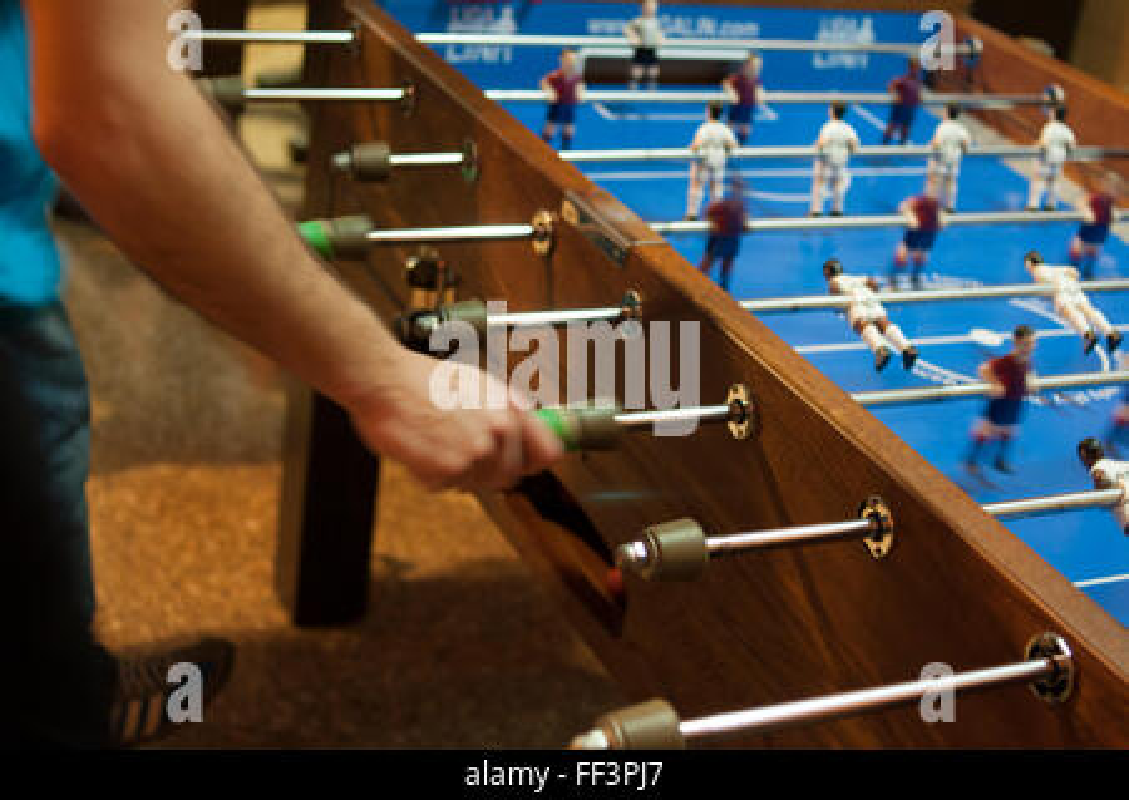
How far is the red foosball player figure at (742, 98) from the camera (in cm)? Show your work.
Endpoints: (741, 61), (744, 145)
Physical size ~ 13.3 cm
Size in the image = sqrt((744 - 741)**2 + (145 - 61)**2) = 84 px
Focal length ~ 1290 px
Distance from the camera = focal length * physical size / size in the image = 1290 * 13.3 / 84 = 204.2 cm
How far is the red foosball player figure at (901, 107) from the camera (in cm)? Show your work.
Endpoints: (911, 59), (900, 145)
Physical size ~ 14.0 cm
Size in the image = sqrt((911 - 900)**2 + (145 - 59)**2) = 87 px
Distance from the camera = focal length * physical size / size in the image = 1290 * 14.0 / 87 = 207.6 cm
